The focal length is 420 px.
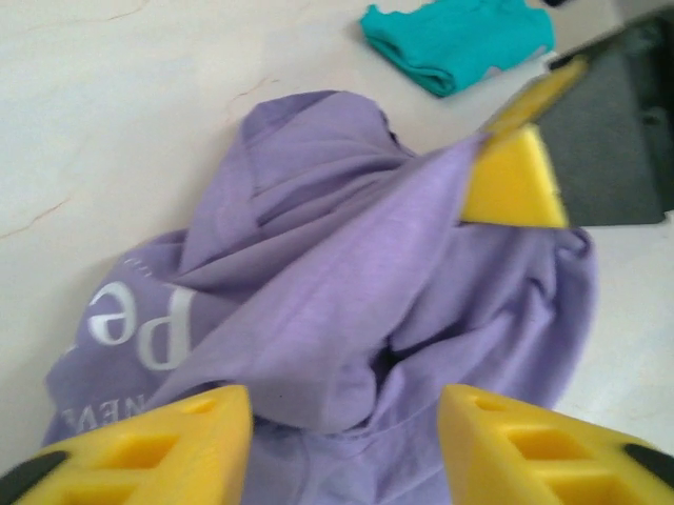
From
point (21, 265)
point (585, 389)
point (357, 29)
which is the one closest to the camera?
point (21, 265)

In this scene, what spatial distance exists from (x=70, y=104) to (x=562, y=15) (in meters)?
0.643

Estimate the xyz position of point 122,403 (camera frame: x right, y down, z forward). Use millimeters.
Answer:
(-105, 74, 200)

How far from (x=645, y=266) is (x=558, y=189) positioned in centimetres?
33.6

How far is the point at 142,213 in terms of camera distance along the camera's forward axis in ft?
1.029

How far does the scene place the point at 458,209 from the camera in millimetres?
146

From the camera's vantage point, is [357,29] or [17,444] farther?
[357,29]

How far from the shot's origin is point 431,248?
5.62 inches

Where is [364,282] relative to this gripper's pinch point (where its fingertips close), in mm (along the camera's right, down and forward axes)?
(7, -25, 42)

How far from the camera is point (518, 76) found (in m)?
0.524

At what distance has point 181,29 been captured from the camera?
0.443m

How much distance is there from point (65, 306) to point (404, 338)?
0.221 metres

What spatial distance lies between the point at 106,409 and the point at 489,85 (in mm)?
506

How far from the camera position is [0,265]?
271mm

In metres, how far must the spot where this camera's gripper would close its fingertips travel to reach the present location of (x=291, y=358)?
0.038

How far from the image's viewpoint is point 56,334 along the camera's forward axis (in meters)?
0.255

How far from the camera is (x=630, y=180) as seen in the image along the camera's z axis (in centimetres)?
13.1

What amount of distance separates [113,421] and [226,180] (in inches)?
6.22

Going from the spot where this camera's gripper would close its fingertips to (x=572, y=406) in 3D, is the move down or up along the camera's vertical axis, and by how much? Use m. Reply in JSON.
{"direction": "down", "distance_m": 0.076}

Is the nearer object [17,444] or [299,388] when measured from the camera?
[299,388]

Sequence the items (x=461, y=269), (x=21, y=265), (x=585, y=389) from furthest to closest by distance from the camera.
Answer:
(x=585, y=389) > (x=21, y=265) > (x=461, y=269)

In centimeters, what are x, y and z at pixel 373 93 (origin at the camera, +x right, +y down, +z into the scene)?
(3.9, -17.2, 44.8)

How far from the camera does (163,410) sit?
3.08 inches

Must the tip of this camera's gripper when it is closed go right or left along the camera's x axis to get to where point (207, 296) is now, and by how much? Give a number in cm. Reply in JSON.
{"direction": "left", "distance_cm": 7.0}

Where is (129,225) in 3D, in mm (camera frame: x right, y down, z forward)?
(-154, -19, 305)

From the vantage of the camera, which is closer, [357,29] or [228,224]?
[228,224]

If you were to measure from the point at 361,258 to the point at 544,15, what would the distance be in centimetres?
56.7
